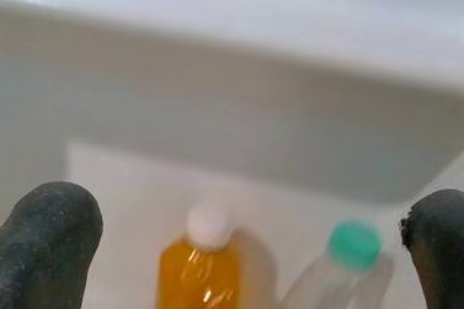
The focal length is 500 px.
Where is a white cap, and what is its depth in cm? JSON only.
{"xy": [208, 225], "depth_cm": 30.9}
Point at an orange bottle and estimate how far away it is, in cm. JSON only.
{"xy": [197, 300], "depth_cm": 32.5}
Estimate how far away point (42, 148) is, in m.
0.334
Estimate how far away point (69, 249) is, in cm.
8.2
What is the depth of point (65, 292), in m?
0.082
